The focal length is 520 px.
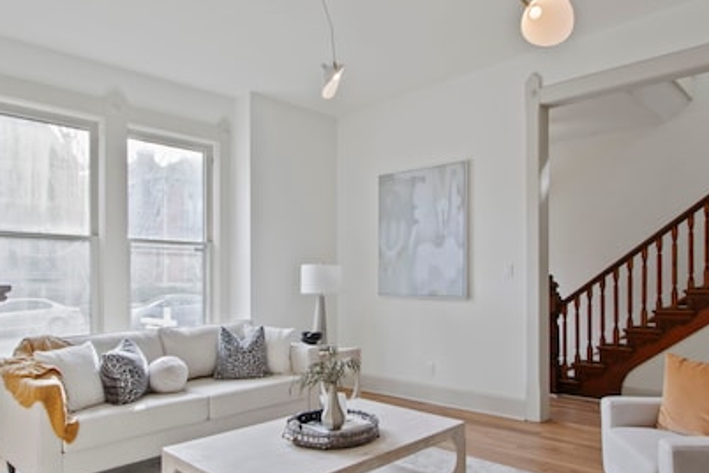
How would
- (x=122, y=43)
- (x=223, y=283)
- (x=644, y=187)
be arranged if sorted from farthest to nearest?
1. (x=644, y=187)
2. (x=223, y=283)
3. (x=122, y=43)

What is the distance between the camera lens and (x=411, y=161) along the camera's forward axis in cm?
518

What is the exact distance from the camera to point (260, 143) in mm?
5228

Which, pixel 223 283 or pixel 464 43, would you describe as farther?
pixel 223 283

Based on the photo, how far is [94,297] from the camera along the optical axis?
4.26 m

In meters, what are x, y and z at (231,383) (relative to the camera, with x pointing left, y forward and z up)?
(0.88, 3.69, -1.06)

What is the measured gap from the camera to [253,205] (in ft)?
16.7

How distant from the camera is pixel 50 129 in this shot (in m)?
4.19

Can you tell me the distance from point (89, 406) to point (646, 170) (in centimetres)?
602

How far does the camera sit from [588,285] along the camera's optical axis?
542cm

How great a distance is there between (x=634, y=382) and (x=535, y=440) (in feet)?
6.13

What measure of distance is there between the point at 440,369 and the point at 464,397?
0.36 metres

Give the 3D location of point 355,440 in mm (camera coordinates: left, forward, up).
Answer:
(-5, 2387, -958)

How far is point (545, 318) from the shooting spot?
416 cm

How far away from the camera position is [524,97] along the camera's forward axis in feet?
14.3

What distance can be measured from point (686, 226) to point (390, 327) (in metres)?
3.31

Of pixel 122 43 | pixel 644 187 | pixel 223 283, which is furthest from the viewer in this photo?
pixel 644 187

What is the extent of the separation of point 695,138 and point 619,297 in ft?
6.20

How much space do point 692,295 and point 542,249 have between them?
1.81 m

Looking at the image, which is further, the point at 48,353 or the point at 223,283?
the point at 223,283

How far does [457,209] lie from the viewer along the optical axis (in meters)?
4.74

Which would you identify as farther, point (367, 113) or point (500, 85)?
point (367, 113)

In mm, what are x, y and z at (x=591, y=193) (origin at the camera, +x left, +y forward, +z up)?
(-2905, 6429, 513)
